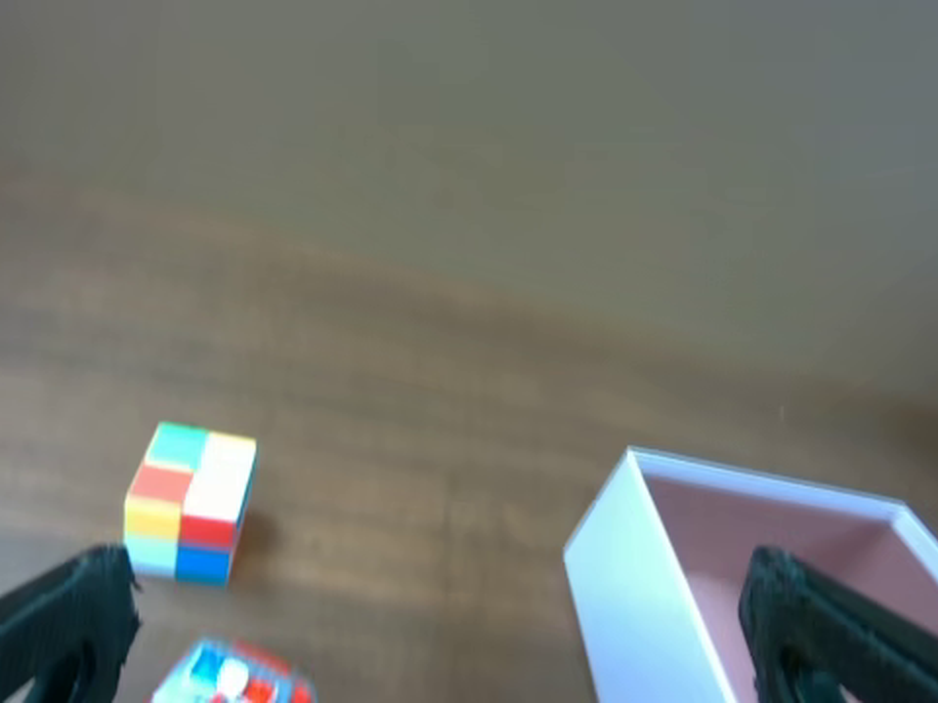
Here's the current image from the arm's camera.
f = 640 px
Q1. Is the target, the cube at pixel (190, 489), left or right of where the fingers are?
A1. Left.

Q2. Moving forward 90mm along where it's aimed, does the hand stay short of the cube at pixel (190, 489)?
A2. Yes.

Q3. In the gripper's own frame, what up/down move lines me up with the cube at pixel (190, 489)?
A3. Down 110mm.

